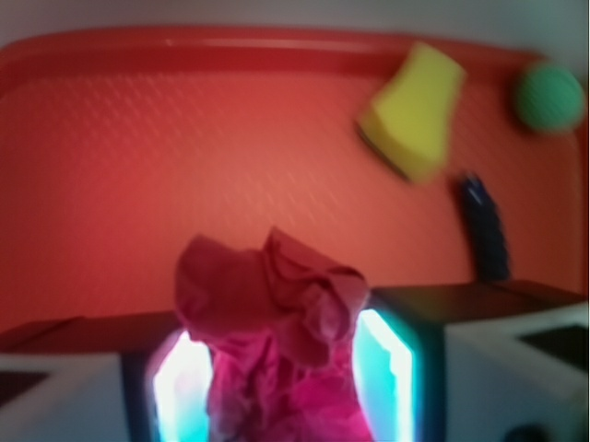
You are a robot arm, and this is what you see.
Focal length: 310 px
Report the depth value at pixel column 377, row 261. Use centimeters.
16.2

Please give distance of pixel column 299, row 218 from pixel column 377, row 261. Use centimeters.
4.8

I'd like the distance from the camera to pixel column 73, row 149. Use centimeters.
14.8

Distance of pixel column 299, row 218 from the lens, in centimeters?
15.8

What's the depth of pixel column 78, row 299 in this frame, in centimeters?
15.0

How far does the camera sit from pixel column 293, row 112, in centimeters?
15.6

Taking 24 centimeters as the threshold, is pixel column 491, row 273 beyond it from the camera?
no

